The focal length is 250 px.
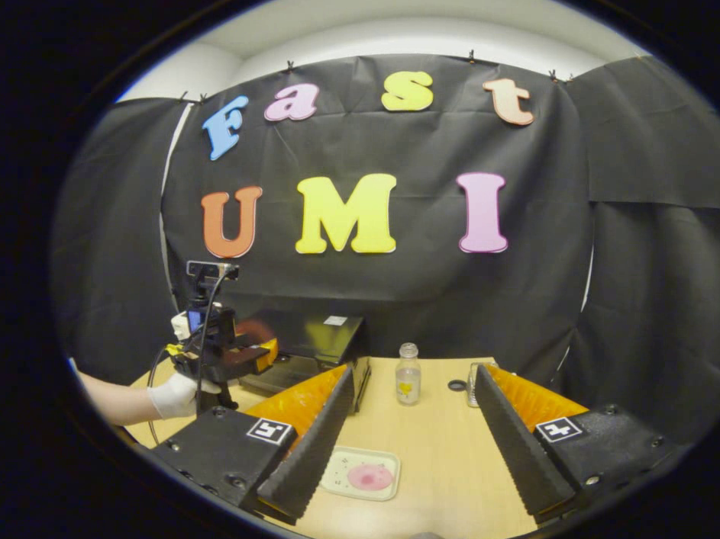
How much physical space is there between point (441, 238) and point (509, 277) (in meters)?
0.28

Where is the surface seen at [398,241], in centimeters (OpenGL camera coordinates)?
(12.3, 10.5, -78.5)

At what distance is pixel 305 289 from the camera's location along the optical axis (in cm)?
87.8

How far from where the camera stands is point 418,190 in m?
0.74

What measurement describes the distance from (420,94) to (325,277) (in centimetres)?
85.7

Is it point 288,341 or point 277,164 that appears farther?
point 277,164

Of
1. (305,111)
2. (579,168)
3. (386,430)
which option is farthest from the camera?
(305,111)

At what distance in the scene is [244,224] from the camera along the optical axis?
32.71 inches

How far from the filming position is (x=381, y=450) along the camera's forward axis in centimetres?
36.3

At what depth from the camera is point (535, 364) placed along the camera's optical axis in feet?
2.39

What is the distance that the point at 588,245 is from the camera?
58.1 centimetres

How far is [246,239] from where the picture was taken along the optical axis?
0.84 metres

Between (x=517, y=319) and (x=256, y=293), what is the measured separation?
3.193 ft

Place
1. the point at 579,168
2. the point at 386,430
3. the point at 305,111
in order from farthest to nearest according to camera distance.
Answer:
the point at 305,111
the point at 579,168
the point at 386,430

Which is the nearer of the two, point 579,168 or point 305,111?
point 579,168

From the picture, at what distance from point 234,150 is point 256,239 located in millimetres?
434

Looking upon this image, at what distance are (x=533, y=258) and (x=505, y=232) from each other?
0.480 feet

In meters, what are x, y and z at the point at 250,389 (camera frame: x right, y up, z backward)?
(-0.332, -0.374, -0.561)

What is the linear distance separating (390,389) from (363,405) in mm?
96

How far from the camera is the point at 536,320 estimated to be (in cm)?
70.0

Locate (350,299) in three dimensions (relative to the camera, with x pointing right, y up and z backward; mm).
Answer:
(-36, -120, -850)

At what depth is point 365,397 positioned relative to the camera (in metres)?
0.55

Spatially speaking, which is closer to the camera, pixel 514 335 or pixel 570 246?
pixel 570 246
